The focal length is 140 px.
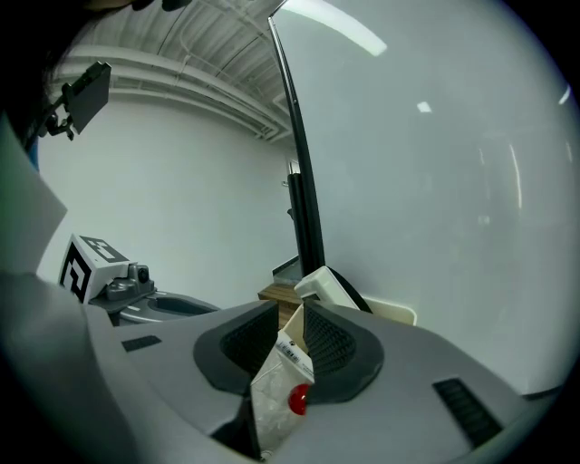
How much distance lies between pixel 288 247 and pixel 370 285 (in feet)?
7.41

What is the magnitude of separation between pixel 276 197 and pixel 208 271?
4.973ft

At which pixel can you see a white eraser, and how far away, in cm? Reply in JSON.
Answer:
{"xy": [325, 285], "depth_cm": 12.3}

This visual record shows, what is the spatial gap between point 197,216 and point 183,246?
1.046ft

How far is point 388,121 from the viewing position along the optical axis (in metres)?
0.09

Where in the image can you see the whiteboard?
(436,180)

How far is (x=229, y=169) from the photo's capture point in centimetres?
150.7

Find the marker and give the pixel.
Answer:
(283,375)

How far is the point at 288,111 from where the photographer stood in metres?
1.52

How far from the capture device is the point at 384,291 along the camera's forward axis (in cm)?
12.5

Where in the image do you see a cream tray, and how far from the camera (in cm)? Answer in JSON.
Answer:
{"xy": [395, 314], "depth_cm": 11.2}

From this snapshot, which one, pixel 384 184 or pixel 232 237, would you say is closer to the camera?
pixel 384 184

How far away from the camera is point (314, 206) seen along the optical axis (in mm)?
177

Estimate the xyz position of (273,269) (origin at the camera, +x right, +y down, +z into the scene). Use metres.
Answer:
(-0.262, 0.570, 2.005)

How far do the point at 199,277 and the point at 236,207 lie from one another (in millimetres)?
866

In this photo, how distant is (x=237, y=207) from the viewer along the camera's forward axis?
1586 mm

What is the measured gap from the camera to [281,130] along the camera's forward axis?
1.97 m

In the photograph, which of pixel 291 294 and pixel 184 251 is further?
pixel 291 294

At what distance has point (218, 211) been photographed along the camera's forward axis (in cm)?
137.1

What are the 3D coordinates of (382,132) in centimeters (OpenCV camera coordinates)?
(8.7, -9.4, 9.9)

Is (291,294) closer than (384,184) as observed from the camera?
No
